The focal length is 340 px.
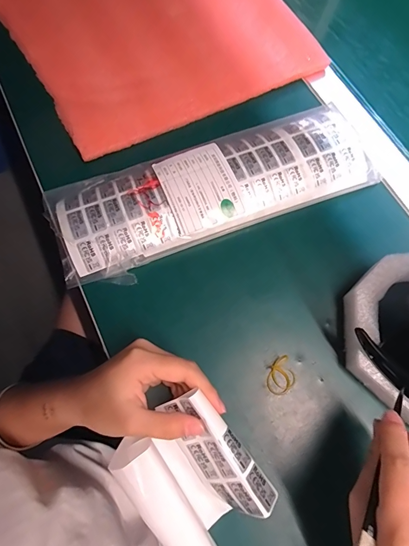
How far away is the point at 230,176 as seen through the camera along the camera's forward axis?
1.179ft

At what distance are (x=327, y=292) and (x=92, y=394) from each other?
0.237 metres

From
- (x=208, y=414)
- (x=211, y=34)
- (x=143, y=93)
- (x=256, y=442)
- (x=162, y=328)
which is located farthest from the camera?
(x=211, y=34)

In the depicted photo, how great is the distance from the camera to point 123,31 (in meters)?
0.466

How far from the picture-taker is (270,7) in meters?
0.464

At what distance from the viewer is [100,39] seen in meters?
0.460

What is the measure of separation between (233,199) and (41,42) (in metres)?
0.351

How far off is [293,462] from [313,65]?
44.9 cm

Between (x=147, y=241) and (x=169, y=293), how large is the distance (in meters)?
0.057

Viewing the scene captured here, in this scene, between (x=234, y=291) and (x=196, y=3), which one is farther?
(x=196, y=3)

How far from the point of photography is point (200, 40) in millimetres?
464

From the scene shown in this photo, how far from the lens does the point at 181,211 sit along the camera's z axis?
0.349 metres

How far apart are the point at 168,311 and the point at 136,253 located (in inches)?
2.67

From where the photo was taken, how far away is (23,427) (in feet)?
0.974

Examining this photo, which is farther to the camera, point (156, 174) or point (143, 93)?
point (143, 93)

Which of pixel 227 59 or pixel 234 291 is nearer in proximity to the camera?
pixel 234 291

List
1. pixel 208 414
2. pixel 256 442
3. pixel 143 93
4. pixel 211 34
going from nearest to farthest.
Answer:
pixel 208 414
pixel 256 442
pixel 143 93
pixel 211 34

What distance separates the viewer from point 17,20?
466 millimetres

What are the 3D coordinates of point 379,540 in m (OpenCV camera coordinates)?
(0.099, 0.152, 0.195)

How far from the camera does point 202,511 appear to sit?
0.286m

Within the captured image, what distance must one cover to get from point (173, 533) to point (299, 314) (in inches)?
8.22

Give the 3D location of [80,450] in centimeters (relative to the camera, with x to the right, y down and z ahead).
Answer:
(-14.1, 20.2, 39.1)

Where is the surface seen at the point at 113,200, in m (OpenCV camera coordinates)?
(-0.094, -0.075, 0.354)
